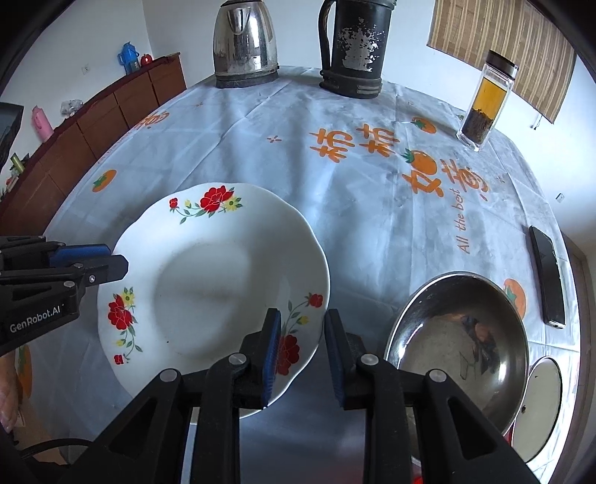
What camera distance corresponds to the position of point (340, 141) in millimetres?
285

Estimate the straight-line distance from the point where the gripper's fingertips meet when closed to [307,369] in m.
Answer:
0.051

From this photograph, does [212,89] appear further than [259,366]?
Yes

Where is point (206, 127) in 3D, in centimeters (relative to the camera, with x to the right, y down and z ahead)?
(-15.5, -21.4, 31.3)

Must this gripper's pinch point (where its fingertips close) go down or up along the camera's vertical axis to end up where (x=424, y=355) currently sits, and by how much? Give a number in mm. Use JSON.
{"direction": "down", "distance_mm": 33}

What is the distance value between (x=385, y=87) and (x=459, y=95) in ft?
4.311

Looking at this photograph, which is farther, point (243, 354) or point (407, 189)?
point (407, 189)

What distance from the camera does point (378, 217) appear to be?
220 millimetres

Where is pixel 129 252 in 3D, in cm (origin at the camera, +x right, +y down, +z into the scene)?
(-14.3, -0.3, 15.3)

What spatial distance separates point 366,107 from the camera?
357 millimetres

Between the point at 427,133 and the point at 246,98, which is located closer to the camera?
the point at 427,133

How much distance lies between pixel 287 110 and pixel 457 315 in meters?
0.378

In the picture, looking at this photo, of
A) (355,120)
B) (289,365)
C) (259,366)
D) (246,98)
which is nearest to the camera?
(259,366)

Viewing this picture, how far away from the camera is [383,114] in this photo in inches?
13.58

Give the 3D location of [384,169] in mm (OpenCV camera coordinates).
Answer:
(105, -108, 259)

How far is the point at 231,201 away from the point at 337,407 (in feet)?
0.586

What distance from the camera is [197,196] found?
0.577 ft

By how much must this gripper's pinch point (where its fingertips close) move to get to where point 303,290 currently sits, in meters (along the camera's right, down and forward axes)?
(0.001, -0.016, 0.009)

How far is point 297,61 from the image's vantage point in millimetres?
1250

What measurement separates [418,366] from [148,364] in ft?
0.624

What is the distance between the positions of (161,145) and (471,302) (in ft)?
1.454

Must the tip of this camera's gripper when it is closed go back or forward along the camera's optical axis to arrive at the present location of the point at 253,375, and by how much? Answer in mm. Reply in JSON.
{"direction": "back", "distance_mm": 57}

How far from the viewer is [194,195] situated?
6.90 inches

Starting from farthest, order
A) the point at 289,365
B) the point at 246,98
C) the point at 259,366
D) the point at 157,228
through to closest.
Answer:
the point at 246,98
the point at 157,228
the point at 289,365
the point at 259,366

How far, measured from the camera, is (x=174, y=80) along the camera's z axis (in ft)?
4.945

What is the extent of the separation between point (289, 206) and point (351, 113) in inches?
11.45

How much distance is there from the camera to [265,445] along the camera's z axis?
0.121 metres
